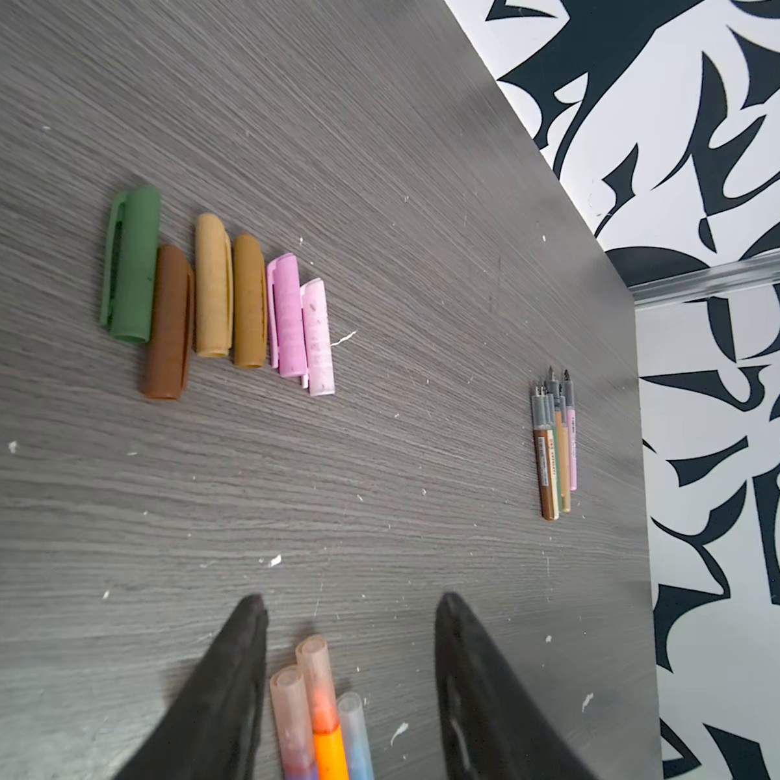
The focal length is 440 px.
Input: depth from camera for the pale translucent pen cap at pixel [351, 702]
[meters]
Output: 0.225 meters.
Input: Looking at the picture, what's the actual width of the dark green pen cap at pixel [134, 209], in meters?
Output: 0.018 meters.
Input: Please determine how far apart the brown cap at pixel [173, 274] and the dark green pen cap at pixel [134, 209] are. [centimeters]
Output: 2.6 centimeters.
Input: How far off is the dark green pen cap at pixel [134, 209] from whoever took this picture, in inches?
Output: 6.7 inches.
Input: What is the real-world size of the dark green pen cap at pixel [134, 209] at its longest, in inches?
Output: 2.3 inches.
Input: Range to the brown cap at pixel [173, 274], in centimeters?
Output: 17.7 centimeters.
